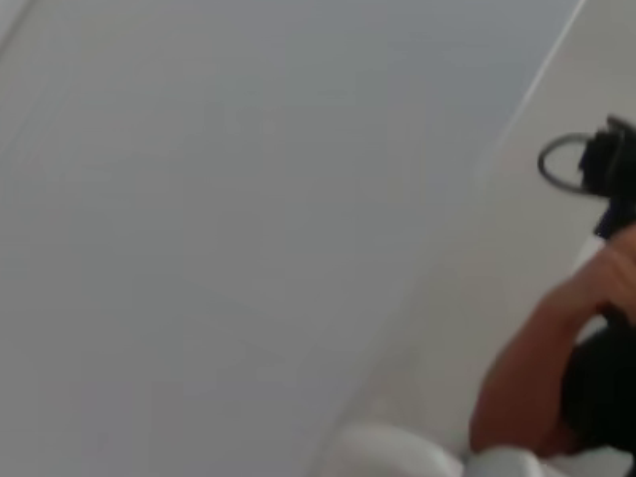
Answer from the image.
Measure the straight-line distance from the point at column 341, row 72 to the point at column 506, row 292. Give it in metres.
0.668
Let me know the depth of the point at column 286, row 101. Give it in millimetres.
730
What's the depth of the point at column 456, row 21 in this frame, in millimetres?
743
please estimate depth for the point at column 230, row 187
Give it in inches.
28.6
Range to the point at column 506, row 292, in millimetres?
1327
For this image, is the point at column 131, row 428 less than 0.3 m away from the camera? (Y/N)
N
